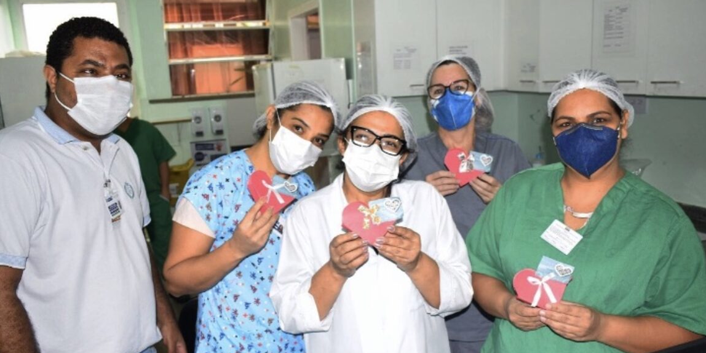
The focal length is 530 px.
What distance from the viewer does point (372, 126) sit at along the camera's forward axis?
1.61m

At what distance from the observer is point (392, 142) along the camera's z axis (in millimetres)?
1622

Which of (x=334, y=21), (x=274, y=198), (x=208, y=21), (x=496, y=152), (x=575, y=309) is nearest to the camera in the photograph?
(x=575, y=309)

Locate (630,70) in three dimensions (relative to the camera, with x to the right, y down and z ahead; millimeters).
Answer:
(1480, -565, 2816)

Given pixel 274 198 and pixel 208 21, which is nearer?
pixel 274 198

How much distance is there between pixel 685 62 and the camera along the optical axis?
2.54 meters

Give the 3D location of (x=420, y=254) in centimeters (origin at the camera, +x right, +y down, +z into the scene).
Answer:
(19, 22, 148)

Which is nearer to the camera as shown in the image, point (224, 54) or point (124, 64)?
point (124, 64)

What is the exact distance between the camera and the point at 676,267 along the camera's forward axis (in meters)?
1.36

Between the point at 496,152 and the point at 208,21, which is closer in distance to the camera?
the point at 496,152

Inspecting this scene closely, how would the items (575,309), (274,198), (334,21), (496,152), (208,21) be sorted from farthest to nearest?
(208,21), (334,21), (496,152), (274,198), (575,309)

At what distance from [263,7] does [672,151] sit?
198 inches

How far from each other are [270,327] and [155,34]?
17.8 feet

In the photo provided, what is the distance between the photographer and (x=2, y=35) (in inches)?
205

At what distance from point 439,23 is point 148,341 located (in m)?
2.88

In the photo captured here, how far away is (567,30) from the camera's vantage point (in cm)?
321

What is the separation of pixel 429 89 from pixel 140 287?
4.62 ft

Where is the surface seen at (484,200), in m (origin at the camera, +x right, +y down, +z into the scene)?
(0.52, 0.09, 2.07)

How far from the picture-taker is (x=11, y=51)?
16.7 feet

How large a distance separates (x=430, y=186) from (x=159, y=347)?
9.77 feet

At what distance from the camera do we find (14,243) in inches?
53.8

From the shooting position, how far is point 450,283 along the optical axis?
152cm

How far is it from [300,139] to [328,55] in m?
3.05
